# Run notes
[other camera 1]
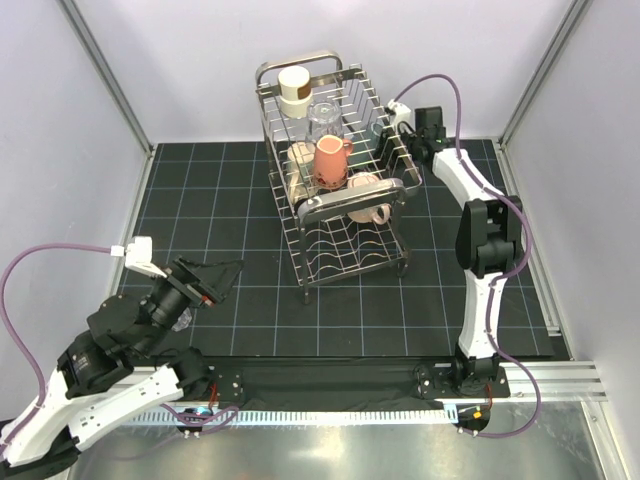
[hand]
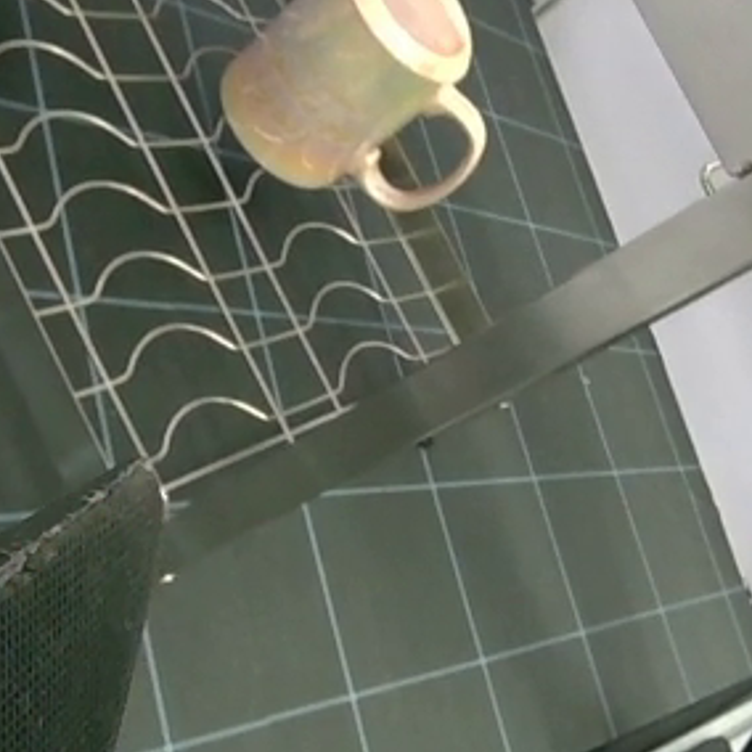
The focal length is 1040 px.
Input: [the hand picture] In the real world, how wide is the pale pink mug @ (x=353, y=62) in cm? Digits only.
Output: 13.2
